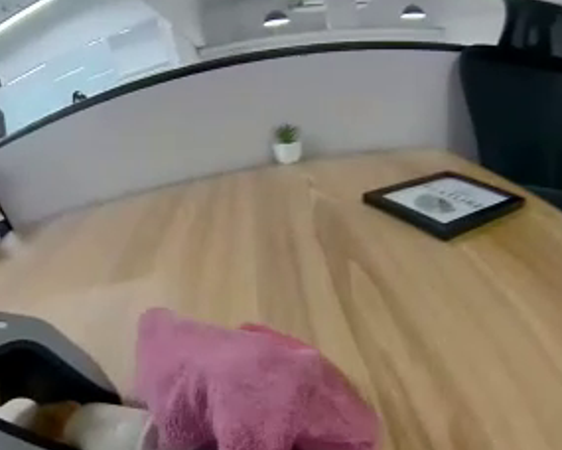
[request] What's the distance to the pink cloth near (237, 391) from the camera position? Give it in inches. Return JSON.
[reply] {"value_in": 3.5}
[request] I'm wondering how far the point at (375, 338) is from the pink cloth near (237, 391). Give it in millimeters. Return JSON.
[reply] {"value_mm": 164}
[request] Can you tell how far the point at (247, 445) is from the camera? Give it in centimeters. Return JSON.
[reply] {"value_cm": 7.2}
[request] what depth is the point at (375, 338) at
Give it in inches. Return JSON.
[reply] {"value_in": 8.7}
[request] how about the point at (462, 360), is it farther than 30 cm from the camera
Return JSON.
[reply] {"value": false}
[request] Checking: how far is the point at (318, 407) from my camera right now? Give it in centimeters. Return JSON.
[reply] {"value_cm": 9.0}
